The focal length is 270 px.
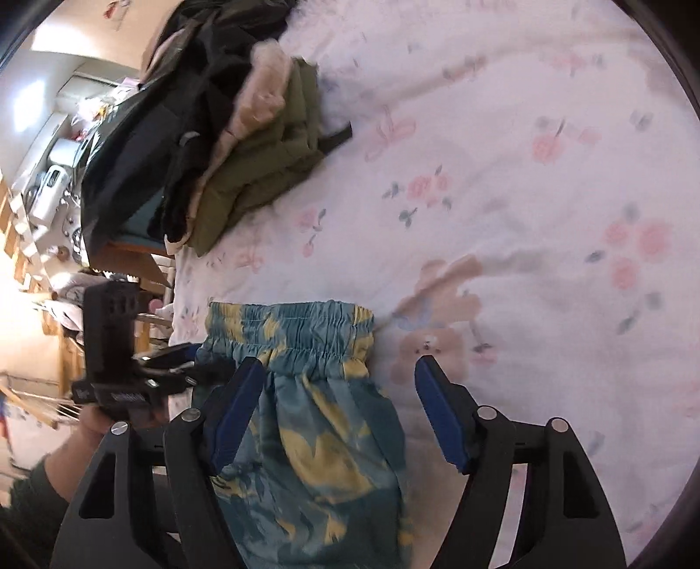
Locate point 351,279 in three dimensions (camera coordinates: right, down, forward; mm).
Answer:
(10, -8, 189)

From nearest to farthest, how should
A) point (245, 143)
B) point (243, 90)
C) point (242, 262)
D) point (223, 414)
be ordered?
point (223, 414), point (243, 90), point (245, 143), point (242, 262)

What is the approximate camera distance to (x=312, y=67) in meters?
0.22

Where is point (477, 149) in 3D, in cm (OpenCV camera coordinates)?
(8.7, -8.8, 13.4)

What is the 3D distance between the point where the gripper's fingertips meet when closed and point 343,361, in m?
0.02

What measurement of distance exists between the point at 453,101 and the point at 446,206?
8.8 cm

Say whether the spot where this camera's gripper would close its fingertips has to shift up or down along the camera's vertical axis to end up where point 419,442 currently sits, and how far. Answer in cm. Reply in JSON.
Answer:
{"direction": "down", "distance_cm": 5.2}

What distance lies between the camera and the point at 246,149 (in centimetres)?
20.1

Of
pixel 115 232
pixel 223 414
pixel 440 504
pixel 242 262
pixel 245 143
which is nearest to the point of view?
pixel 223 414

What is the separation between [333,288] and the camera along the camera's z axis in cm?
19.8

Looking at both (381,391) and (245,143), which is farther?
(245,143)

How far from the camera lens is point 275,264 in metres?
0.25

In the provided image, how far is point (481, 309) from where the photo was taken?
127 millimetres

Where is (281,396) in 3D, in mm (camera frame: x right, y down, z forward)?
(-36, 67, 159)

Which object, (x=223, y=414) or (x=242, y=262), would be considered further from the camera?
(x=242, y=262)

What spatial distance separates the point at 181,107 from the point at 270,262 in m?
0.49

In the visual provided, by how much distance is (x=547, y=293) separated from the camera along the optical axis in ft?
0.33

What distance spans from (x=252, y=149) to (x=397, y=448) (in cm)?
24.6

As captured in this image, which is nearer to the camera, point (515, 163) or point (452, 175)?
point (515, 163)

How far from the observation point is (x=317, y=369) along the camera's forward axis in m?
0.16

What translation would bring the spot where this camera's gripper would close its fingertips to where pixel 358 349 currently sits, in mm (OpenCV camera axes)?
(11, -2, 24)

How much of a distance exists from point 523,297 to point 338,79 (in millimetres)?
270

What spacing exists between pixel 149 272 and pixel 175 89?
1.476 ft

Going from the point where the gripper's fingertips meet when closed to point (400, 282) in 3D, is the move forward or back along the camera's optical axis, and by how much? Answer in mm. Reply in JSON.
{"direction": "forward", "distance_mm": 34}

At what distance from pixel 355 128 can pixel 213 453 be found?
0.835 ft

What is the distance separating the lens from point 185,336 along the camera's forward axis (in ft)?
1.10

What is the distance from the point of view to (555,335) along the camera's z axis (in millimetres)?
96
